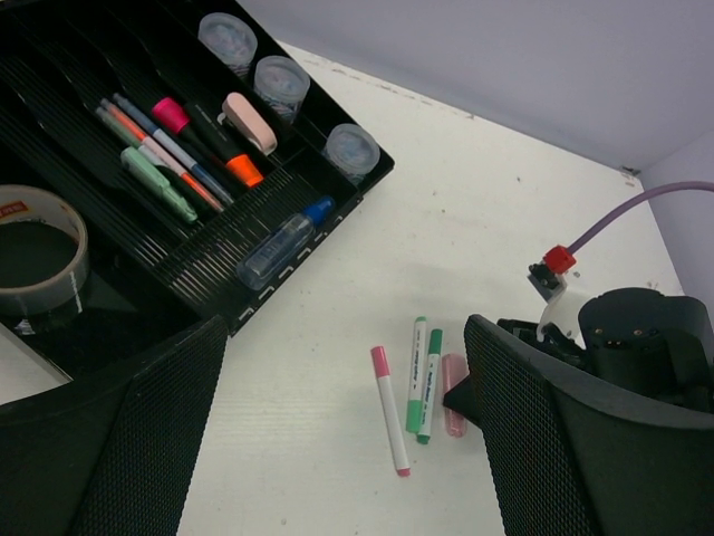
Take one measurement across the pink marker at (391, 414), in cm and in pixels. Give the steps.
Physical size ≈ 12.1 cm
Opposite edges: (377, 346), (404, 475)
Size in the image = √((404 − 377)² + (475 − 346)²) = 132 px
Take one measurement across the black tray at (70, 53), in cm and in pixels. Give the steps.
Physical size ≈ 29.1 cm
Opposite edges: (42, 188), (369, 188)
Size in the image = 369 − 42 = 327 px
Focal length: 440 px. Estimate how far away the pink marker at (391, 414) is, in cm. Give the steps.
Depth = focal length × physical size / size in the image = 440 × 12.1 / 132 = 40.3 cm
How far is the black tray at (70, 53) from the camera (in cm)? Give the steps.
Depth = focal length × physical size / size in the image = 440 × 29.1 / 327 = 39.2 cm
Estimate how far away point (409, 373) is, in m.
0.451
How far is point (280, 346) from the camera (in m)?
0.399
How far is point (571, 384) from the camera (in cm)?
8.7
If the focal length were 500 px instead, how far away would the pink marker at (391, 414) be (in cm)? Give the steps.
Depth = focal length × physical size / size in the image = 500 × 12.1 / 132 = 45.8 cm
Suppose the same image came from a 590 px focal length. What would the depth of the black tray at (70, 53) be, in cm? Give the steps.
Depth = focal length × physical size / size in the image = 590 × 29.1 / 327 = 52.5 cm
